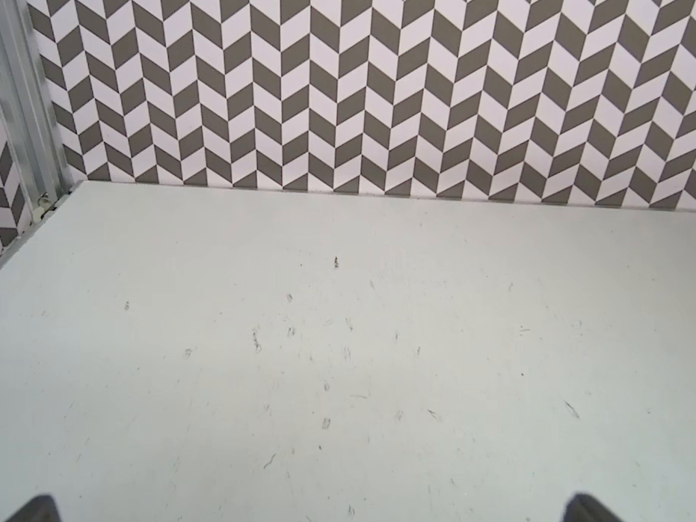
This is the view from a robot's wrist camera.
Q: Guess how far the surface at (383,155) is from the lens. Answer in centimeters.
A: 47.6
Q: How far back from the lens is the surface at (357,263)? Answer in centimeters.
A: 38.4
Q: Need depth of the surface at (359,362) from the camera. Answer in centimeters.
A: 30.5
